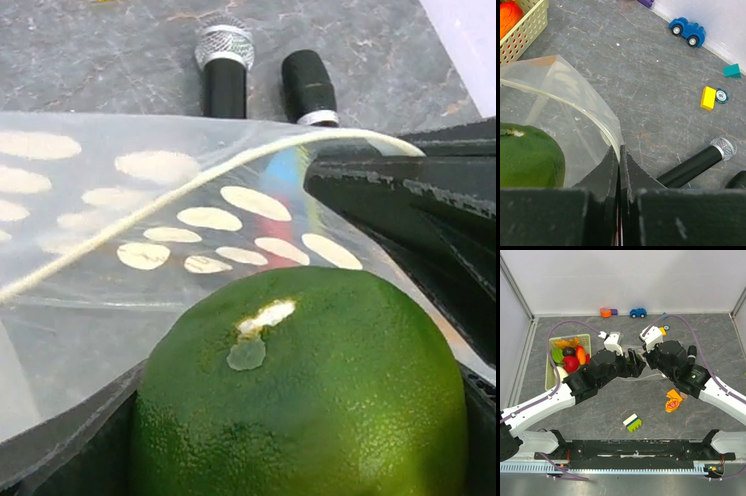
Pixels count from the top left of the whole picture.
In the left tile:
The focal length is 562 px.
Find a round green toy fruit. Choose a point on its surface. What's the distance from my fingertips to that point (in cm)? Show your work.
Where the fingertips would meet: at (302, 373), depth ≈ 14.9 cm
Round green toy fruit: at (301, 438), depth ≈ 9.6 cm
Forward = object depth − fingertip depth = 9.6 − 14.9 = -5.3 cm
Right of the fingertips ≈ 0.1 cm
Down from the fingertips ≈ 0.4 cm
Distance = √(forward² + right² + down²) = √((-5.3)² + 0.1² + 0.4²) = 5.3 cm
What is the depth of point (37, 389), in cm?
34.4
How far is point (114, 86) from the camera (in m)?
0.432
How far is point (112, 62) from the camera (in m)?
0.437
